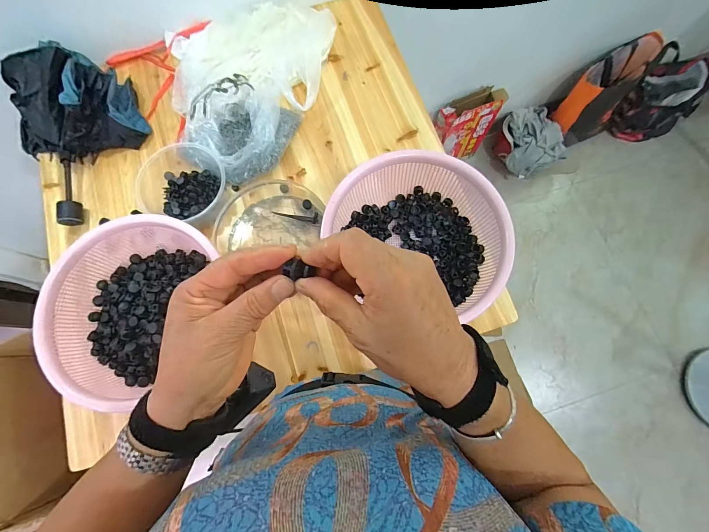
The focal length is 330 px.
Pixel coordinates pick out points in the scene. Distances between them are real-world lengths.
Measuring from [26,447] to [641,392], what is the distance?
6.921 feet

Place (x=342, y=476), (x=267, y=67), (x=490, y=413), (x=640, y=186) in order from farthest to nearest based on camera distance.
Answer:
(x=640, y=186) > (x=267, y=67) > (x=490, y=413) > (x=342, y=476)

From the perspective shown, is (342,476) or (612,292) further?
(612,292)

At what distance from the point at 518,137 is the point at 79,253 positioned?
1.409m

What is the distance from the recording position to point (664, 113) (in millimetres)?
1299

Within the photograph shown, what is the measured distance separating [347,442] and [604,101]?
1603 millimetres

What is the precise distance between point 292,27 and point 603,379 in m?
1.527

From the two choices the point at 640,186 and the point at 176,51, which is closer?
the point at 176,51

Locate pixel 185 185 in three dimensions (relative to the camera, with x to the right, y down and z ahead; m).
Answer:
(-0.309, -0.147, 0.602)

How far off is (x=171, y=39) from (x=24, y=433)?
1211mm

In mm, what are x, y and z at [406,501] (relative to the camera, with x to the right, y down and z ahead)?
(30, 137, 191)

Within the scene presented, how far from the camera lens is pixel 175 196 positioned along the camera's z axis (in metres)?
0.594

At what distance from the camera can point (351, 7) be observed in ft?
2.404

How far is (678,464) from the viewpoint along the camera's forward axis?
44.72 inches

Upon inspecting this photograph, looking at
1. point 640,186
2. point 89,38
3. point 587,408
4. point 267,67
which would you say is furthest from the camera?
point 640,186

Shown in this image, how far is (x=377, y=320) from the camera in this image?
0.189 m

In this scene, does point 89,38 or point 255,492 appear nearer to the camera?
point 255,492

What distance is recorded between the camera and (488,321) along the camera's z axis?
0.556 m

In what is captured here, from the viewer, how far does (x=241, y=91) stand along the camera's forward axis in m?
0.624

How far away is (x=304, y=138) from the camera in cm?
65.7

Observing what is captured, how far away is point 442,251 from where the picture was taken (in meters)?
0.567

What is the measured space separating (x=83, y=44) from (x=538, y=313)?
1.800m

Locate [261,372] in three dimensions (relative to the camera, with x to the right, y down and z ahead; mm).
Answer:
(-85, 97, 300)
